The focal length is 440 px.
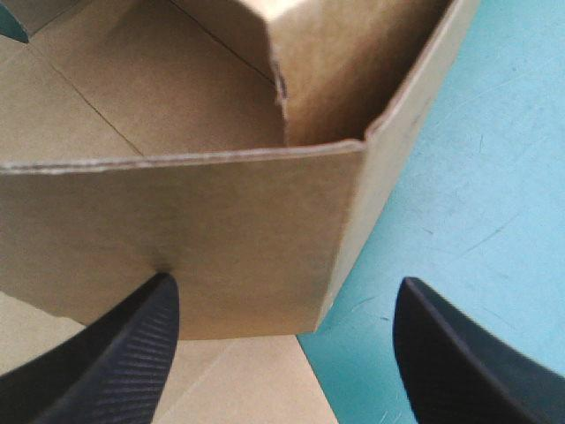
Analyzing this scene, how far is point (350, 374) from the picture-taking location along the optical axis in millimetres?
233

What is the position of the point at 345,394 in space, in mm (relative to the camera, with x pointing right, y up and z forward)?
(33, -106, 230)

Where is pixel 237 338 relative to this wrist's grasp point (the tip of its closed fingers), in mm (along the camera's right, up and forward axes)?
(-26, -50, 121)

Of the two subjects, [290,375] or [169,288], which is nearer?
[169,288]

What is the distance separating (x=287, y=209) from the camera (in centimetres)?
9.3

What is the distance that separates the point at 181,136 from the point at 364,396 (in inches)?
7.18

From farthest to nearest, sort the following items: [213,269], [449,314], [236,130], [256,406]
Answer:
[236,130] > [256,406] > [213,269] > [449,314]

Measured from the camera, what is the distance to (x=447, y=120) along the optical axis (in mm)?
273

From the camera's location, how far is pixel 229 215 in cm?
9.4

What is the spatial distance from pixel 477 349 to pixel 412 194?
0.602 ft

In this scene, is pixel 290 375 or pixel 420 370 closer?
pixel 420 370

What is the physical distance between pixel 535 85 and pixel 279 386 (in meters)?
0.236

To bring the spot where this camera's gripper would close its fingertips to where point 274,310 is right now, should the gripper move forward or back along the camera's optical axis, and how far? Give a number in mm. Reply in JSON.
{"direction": "forward", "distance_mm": 59}

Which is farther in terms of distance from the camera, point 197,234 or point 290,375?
point 290,375

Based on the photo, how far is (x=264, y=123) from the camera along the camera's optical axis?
0.892 feet

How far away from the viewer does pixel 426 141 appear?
0.886ft

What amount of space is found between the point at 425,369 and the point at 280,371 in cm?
15.1

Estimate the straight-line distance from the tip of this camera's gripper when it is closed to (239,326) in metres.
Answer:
0.099

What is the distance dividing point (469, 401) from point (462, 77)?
0.802ft

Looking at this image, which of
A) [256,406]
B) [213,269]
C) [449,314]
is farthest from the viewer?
[256,406]

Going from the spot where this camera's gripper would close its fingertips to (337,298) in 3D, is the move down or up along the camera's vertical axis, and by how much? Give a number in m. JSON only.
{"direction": "down", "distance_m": 0.028}

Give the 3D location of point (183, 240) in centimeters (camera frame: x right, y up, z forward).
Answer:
(-2.4, -1.2, 10.6)

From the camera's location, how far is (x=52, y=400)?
0.208 ft

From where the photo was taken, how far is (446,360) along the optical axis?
8.9 cm

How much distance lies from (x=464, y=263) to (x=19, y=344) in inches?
10.31

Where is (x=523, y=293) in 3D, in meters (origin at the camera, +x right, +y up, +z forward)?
(0.130, -0.055, 0.237)

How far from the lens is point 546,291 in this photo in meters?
0.236
